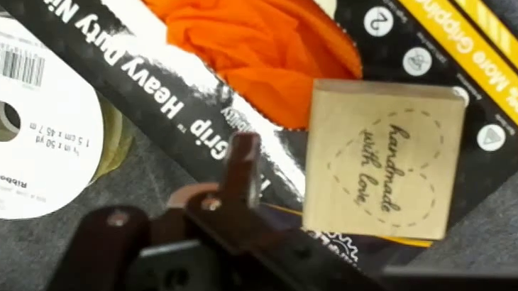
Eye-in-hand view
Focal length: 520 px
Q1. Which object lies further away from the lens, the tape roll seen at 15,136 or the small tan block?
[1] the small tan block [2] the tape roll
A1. 2

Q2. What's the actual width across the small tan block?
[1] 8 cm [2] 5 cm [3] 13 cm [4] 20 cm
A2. 2

